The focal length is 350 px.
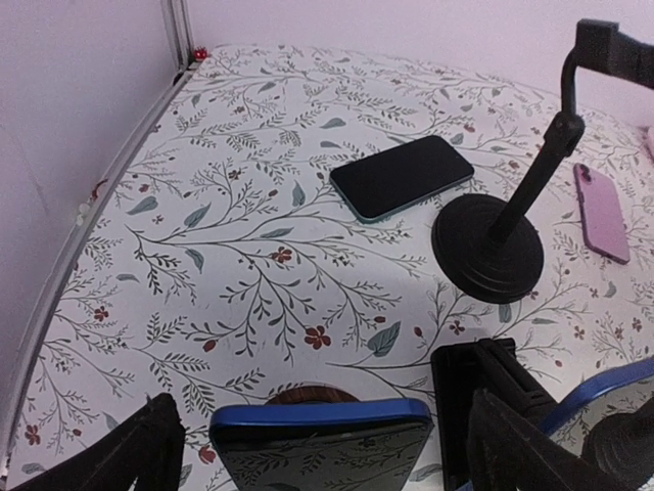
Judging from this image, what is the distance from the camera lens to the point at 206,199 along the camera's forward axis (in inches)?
12.46

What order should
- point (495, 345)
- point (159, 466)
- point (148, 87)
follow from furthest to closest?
1. point (148, 87)
2. point (495, 345)
3. point (159, 466)

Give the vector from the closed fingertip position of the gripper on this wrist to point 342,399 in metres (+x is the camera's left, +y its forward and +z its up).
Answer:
(-0.013, 0.126, -0.055)

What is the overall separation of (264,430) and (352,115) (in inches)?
14.74

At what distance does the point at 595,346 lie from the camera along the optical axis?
243mm

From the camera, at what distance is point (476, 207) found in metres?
0.308

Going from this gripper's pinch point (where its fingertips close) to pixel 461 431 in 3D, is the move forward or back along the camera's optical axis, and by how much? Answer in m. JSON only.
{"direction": "forward", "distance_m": 0.104}

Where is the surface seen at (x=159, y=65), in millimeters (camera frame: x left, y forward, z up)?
(262, 470, 280)

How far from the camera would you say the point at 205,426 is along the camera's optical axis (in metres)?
0.206

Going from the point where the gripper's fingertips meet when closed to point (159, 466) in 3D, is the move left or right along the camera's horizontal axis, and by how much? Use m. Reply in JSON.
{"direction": "left", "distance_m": 0.047}

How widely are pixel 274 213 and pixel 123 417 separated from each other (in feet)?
0.698

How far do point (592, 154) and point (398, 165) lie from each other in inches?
13.13

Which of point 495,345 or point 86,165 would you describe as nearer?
point 495,345

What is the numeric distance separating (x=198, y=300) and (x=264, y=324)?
0.185ft

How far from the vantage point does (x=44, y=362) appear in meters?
0.215

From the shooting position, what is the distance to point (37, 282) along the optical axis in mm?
287

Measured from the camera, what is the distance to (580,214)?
330mm

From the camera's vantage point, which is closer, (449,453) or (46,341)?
(449,453)

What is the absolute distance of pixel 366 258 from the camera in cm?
28.8

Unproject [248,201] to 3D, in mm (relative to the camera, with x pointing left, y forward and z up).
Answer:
(69, 318, 37)

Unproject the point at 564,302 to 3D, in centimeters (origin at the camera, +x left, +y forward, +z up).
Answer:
(-22.4, 26.8, -5.7)

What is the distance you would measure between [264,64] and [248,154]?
0.204 metres

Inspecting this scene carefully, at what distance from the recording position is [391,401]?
9.6cm

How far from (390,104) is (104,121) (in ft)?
1.220

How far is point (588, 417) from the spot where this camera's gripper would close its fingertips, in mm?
103

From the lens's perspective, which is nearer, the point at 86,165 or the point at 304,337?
the point at 304,337

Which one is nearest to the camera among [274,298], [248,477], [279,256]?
[248,477]
